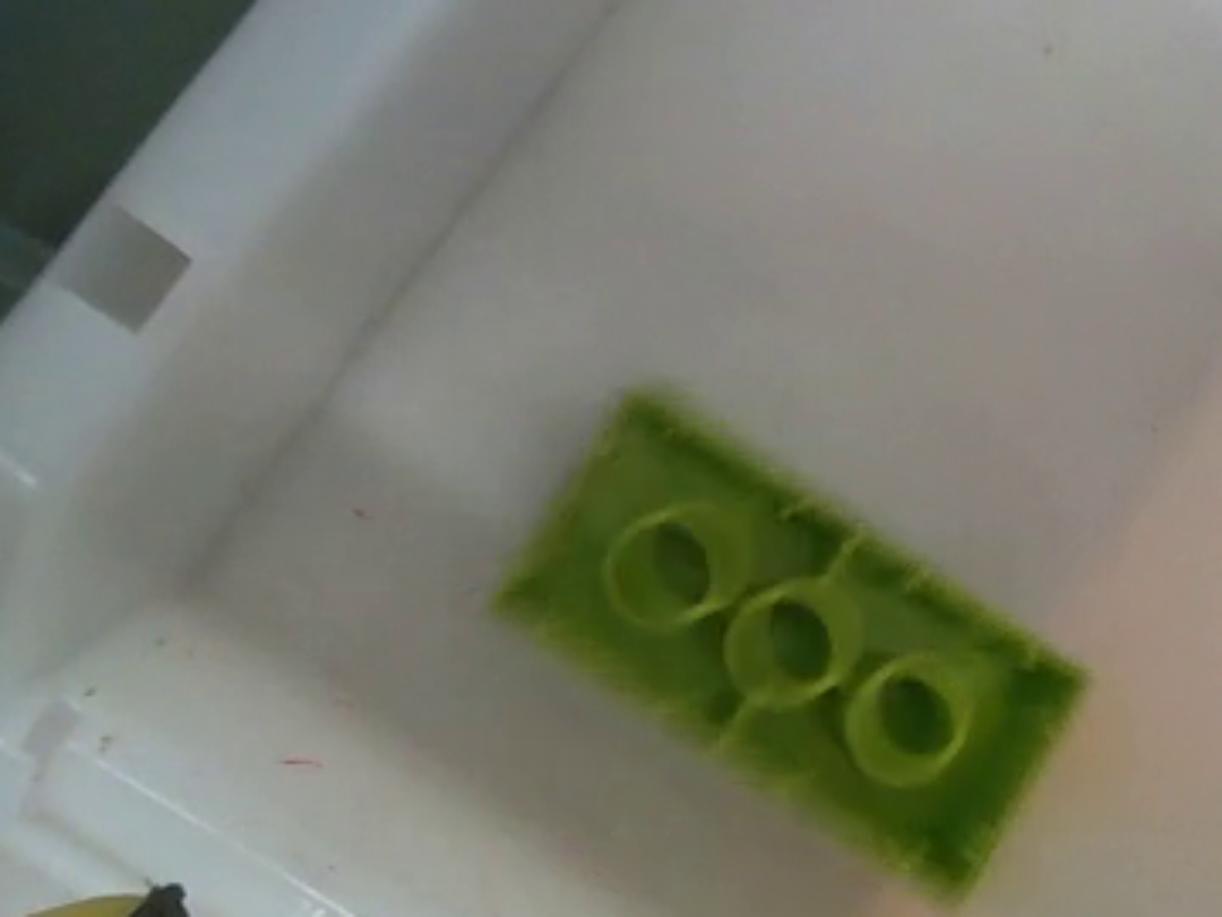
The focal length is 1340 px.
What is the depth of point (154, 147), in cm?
9.3
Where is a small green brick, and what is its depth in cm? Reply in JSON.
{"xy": [694, 575], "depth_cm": 15.8}
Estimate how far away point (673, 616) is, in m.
0.157
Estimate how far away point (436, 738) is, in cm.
16.9
